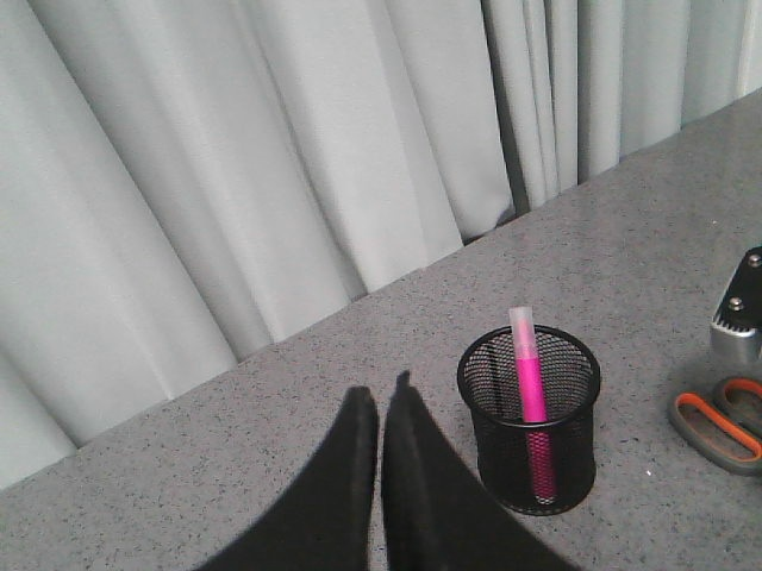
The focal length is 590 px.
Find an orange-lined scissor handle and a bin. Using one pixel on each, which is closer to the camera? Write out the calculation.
Orange-lined scissor handle: pixel (697, 419), depth ≈ 42.9 cm
Bin: pixel (572, 458), depth ≈ 37.2 cm
Compare the depths: 37.2 < 42.9
Closer to the camera: bin
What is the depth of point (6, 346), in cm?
49.0
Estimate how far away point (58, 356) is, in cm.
51.3
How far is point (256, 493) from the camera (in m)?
0.457
